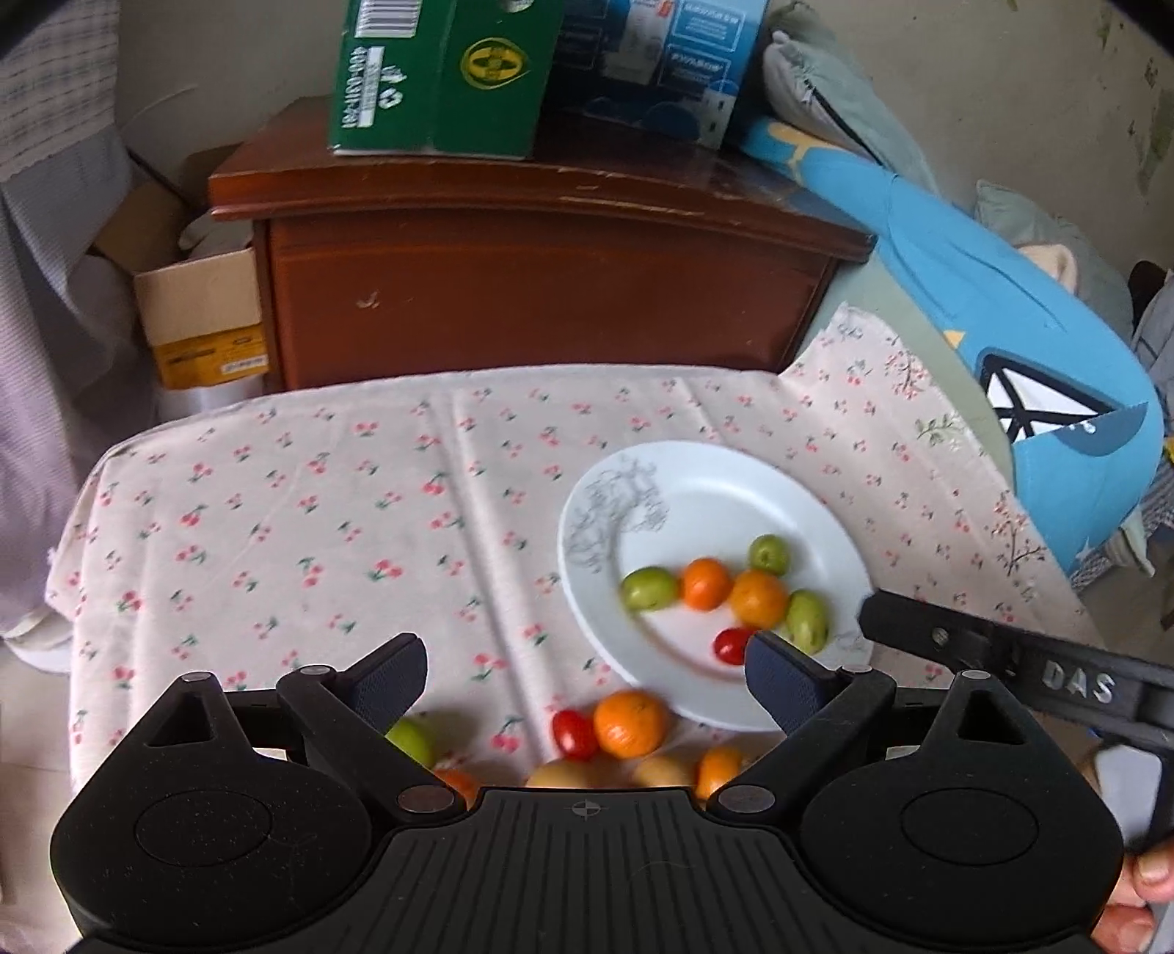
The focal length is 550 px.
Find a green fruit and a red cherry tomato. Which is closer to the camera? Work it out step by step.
Green fruit: pixel (650, 588), depth ≈ 28.1 cm
Red cherry tomato: pixel (572, 730), depth ≈ 23.1 cm
Compare the depths: 23.1 < 28.1
Closer: red cherry tomato
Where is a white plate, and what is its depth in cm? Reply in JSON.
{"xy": [670, 505], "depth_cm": 35.1}
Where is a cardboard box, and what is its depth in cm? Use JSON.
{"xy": [438, 74], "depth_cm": 21.4}
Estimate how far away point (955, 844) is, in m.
0.044
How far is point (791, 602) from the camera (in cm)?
29.4
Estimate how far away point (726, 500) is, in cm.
36.7
